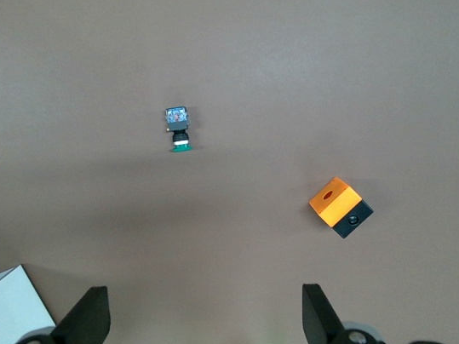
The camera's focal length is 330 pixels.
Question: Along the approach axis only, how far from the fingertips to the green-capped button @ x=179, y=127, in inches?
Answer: 16.9 inches

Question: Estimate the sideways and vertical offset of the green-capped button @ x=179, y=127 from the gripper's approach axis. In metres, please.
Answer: left: 0.070 metres, then up: 0.087 metres

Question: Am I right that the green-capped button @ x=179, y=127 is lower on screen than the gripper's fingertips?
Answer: no

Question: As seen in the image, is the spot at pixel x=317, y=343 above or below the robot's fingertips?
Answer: below

